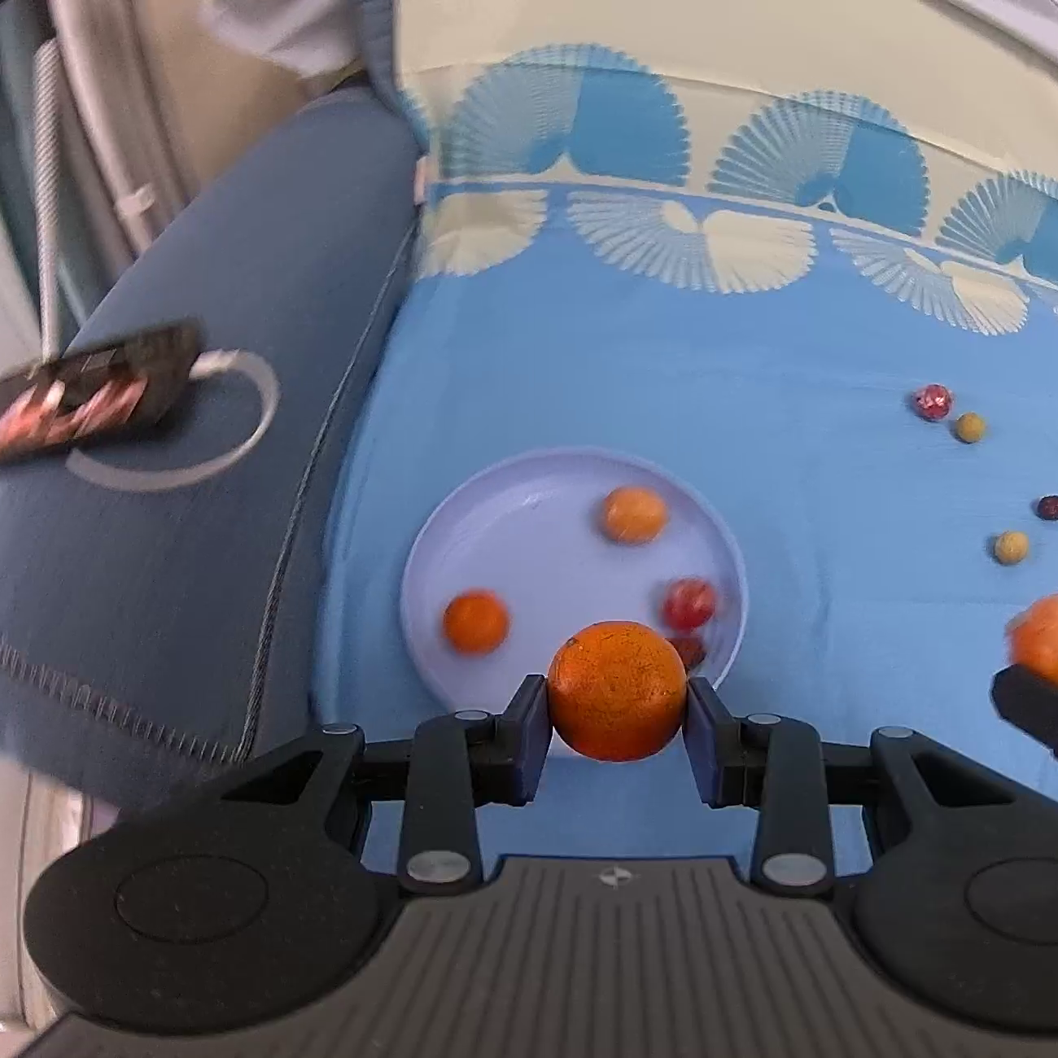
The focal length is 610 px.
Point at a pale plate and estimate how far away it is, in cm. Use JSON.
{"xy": [443, 561], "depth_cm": 35.9}
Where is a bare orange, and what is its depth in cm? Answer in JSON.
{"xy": [618, 692], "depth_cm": 13.3}
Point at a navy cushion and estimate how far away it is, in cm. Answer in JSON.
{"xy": [190, 530], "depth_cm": 23.6}
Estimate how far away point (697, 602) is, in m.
0.343
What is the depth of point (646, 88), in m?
0.495
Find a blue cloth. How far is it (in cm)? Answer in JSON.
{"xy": [719, 391], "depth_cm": 47.3}
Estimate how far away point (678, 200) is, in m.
0.594
